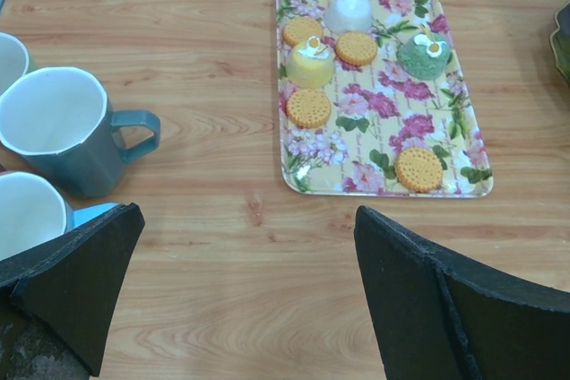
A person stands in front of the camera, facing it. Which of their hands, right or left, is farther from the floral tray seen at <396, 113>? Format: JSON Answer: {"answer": "right"}
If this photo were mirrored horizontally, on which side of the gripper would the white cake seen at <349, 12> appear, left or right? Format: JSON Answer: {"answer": "left"}
